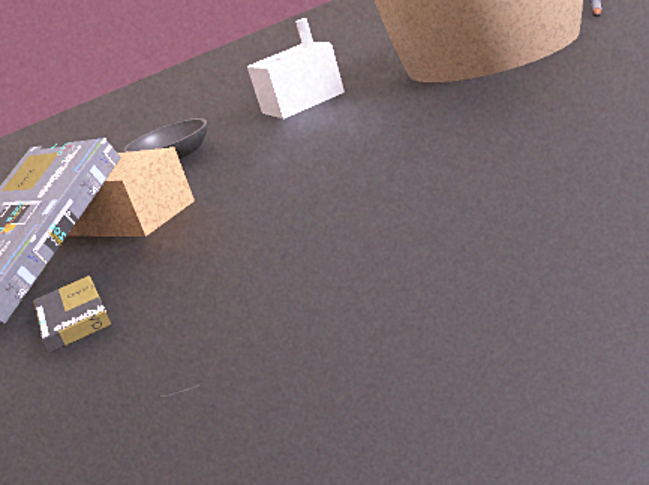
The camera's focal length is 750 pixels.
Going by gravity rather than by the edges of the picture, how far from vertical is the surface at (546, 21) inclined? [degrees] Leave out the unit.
12
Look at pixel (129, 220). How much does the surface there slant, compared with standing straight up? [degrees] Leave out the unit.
0
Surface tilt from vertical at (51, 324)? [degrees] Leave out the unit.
90
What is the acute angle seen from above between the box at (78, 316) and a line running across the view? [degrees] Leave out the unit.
65
